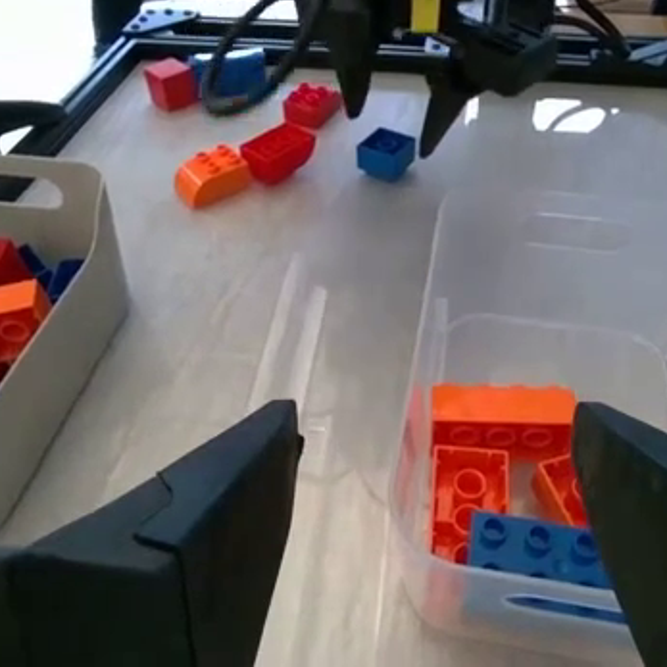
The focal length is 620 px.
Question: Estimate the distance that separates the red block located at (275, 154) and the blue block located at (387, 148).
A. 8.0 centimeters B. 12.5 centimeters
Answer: A

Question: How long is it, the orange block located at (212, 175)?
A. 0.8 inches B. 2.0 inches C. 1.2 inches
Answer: B

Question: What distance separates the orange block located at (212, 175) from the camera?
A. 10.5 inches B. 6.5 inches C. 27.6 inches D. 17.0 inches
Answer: D

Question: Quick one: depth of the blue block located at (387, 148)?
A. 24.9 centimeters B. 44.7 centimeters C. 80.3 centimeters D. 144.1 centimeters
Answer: B

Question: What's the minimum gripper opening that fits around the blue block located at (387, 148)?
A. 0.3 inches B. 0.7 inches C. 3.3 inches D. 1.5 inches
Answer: D

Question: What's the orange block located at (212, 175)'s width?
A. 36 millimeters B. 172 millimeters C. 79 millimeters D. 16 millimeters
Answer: A

